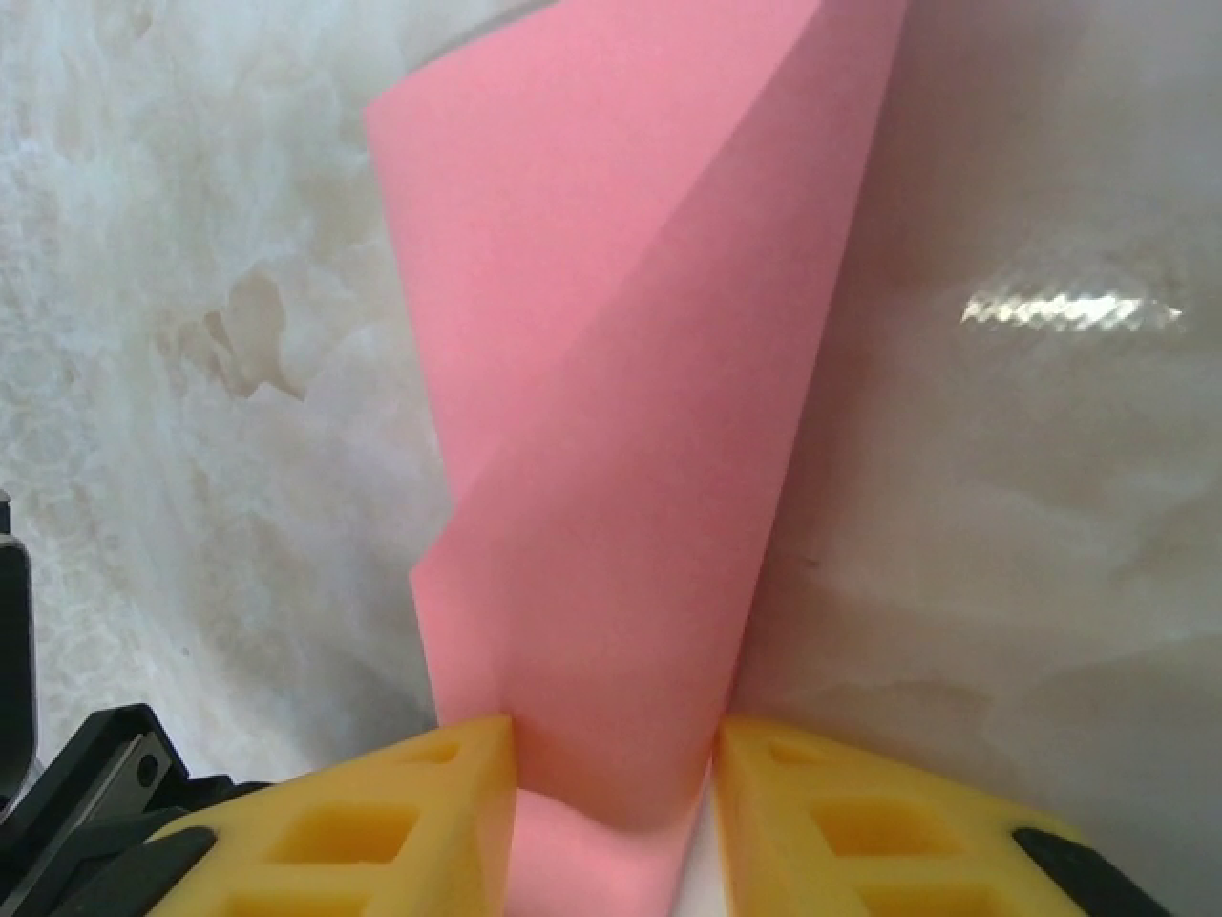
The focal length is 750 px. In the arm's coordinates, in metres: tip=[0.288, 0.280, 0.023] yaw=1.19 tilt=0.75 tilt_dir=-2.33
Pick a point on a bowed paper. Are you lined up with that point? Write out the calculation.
Bowed paper: at (631, 383)
Going straight down, the gripper lands at: (638, 736)
Offset right in the image ~ 0.001 m
Offset up in the image ~ 0.046 m
Image right, in the arm's axes = (cos(yaw), sin(yaw)) = (cos(1.19), sin(1.19)) = (0.372, 0.928)
Image up, in the arm's axes = (-sin(yaw), cos(yaw)) = (-0.928, 0.372)
Move = offset right * image right + offset up * image up = 0.001 * (0.372, 0.928) + 0.046 * (-0.928, 0.372) = (-0.042, 0.018) m
New position = tip + move = (0.288, 0.280) + (-0.042, 0.018) = (0.246, 0.298) m
Distance to move = sqrt((-0.042)**2 + 0.018**2) = 0.046 m
Lined up (within 0.02 m)? 0.046 >= 0.02, so no
